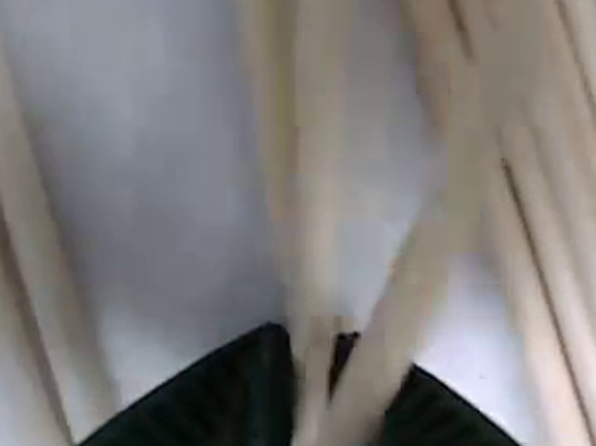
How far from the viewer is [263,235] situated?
13.1cm

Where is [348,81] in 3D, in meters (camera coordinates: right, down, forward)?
(0.007, -0.020, 0.127)

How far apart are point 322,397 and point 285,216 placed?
2.8 cm

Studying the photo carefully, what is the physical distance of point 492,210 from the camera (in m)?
0.131

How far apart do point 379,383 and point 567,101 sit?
0.050 m

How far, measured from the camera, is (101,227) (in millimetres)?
129

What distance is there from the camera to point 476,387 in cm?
13.5

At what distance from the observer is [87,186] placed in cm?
12.7

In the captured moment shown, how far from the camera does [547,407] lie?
134 mm

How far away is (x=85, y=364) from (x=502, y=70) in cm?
7.5

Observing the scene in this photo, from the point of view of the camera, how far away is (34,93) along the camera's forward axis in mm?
123

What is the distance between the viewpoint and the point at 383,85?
129 millimetres

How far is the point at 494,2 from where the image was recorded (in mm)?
127

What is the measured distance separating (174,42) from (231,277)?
3.5 cm

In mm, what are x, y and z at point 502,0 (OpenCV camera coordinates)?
(29, -32, 127)

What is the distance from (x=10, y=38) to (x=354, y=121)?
0.048 meters

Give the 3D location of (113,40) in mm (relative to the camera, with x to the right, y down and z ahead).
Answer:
(-25, -25, 122)

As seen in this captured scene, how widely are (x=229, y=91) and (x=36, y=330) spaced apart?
4.4cm
